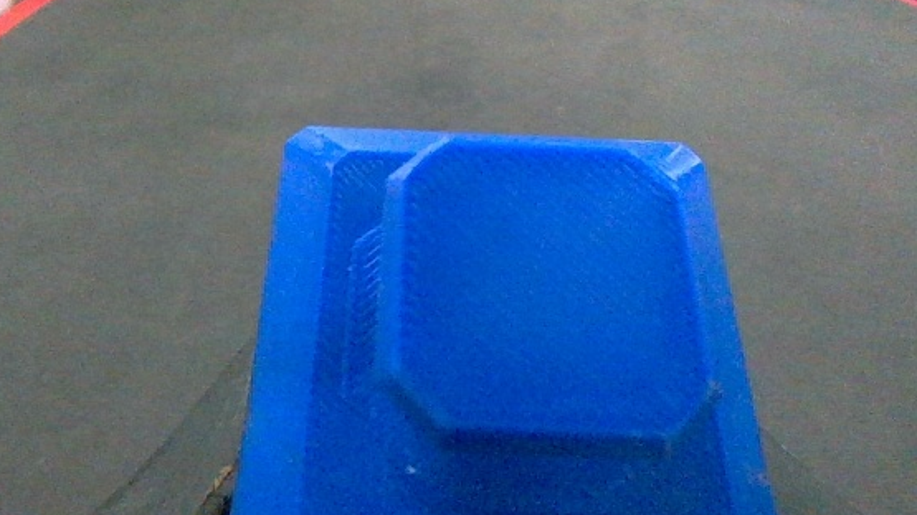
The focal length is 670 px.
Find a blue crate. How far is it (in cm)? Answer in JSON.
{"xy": [430, 363], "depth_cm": 5.9}
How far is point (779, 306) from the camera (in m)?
0.446
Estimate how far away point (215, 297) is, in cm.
44.0
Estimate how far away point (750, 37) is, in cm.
89.4
